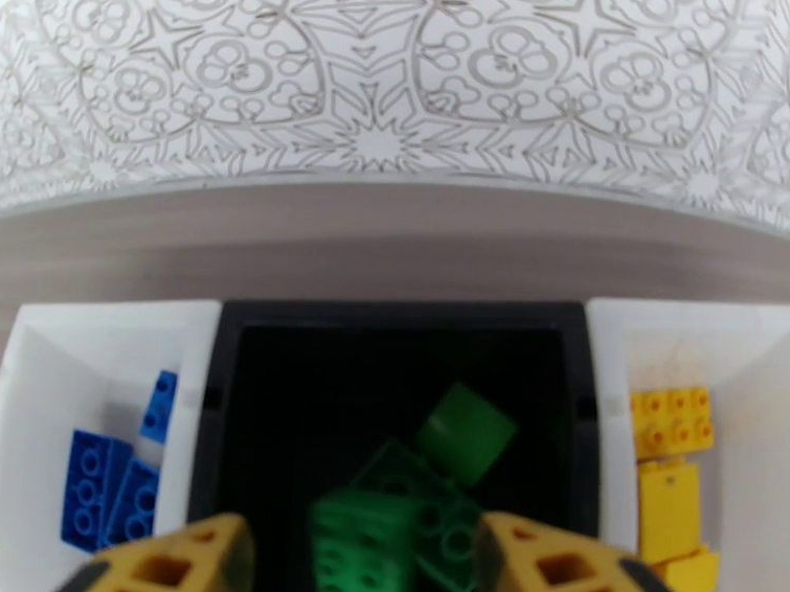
**Question:** The gripper won't move. Which way, right or left in this image, does the white bin at (89,314) have to travel to get in line with it?
**Answer:** right

**Question:** Checking alignment: is the black bin at (392,314) over 1 cm off the gripper's pointing line?
**Answer:** yes

**Question:** Quick check: if the gripper pushes 10 cm straight ahead, do the fingertips stop short of the white bin at (89,314)?
**Answer:** no

